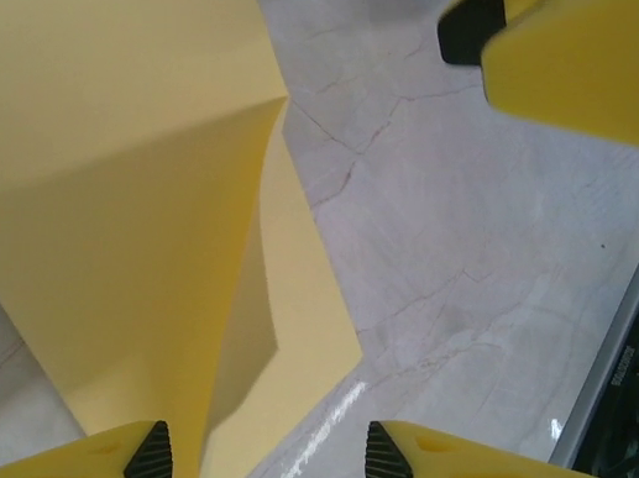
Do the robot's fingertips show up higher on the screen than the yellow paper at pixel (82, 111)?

No.

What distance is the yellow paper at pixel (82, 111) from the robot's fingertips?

8.6 centimetres away.

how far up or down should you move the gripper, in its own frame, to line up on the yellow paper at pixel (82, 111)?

Go 5.4 centimetres up.

